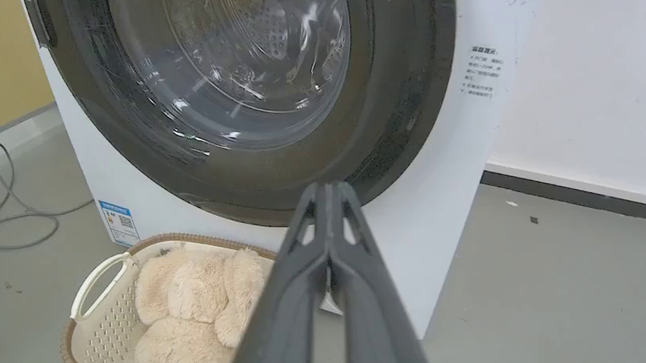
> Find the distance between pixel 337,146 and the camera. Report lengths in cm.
Estimated at 42.8 cm.
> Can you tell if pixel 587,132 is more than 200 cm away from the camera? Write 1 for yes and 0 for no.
0
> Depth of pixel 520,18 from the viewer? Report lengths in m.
0.325 m, roughly.
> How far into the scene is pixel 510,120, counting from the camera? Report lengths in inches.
The camera is 35.4 in from pixel 510,120.
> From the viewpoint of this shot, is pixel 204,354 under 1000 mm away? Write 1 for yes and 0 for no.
1
